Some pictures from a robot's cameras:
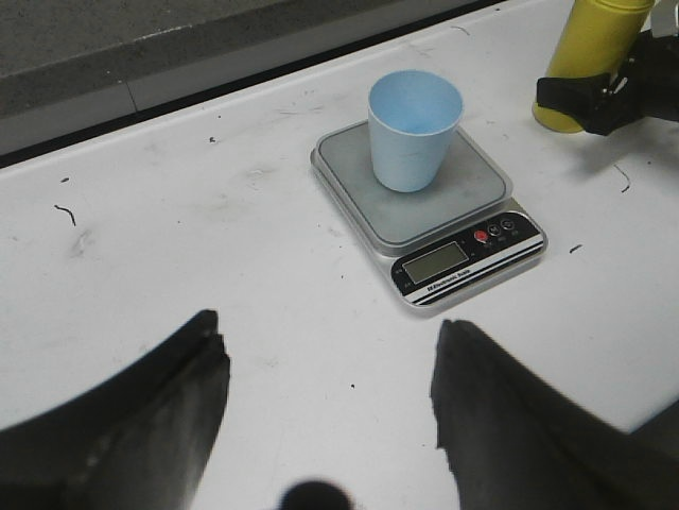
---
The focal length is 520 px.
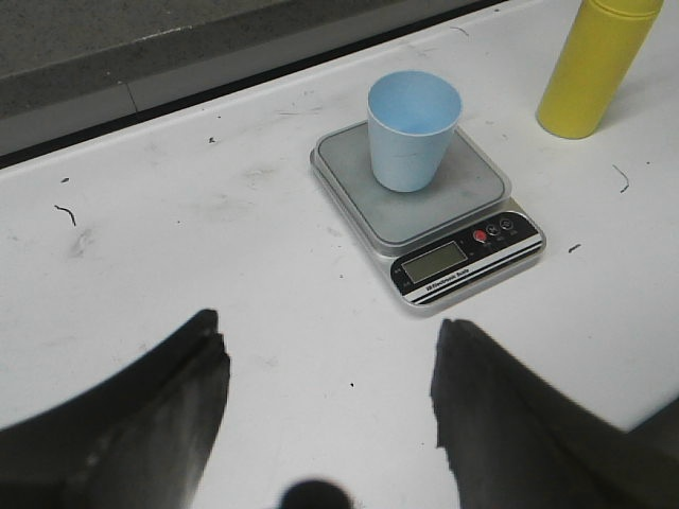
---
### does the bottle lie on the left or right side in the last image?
right

